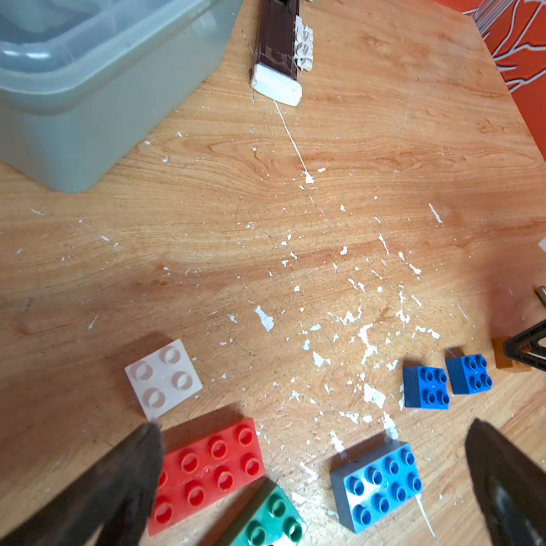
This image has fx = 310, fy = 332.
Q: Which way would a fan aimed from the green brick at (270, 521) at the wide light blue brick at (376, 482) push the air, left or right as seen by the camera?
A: right
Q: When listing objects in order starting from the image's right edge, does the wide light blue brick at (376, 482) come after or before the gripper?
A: before
